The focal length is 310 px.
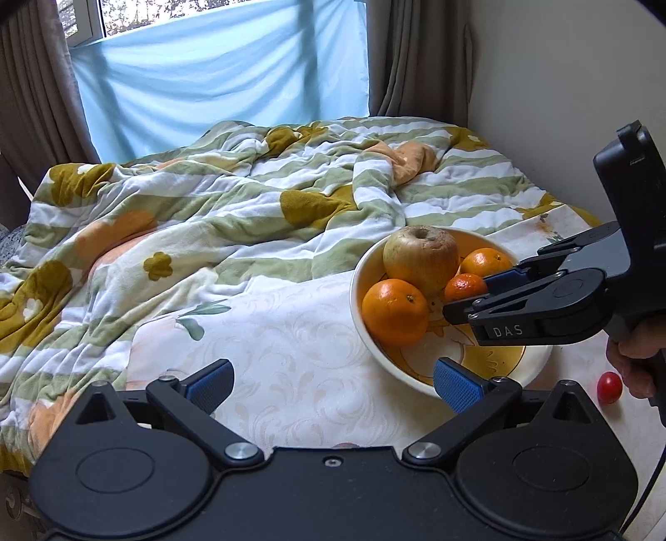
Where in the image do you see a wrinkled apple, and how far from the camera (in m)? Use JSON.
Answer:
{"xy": [421, 254], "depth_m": 0.253}

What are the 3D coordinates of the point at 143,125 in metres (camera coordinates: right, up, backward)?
(-0.844, 0.735, -1.044)

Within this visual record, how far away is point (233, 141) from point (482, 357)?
1.001 metres

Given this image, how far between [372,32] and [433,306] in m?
1.240

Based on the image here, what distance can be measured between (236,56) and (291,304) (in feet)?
4.096

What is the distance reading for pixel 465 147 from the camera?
91.0cm

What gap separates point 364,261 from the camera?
287 millimetres

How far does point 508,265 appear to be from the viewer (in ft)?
0.851

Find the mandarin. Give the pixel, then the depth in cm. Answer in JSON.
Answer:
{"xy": [464, 286], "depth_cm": 22.5}

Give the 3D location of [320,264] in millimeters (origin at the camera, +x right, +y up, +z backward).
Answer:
(-22, 47, -541)

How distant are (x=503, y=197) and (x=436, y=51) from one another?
2.664 ft

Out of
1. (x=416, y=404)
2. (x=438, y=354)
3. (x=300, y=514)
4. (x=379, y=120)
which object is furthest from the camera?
(x=379, y=120)

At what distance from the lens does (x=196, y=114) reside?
3.615 feet

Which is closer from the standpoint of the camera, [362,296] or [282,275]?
[362,296]

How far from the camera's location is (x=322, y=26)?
0.961 meters

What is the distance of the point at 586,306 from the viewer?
0.103 meters

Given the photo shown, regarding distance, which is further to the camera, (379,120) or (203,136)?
(379,120)

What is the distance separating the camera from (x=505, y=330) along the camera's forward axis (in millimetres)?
150

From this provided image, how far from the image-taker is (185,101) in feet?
3.425

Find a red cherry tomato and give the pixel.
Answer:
(609, 387)
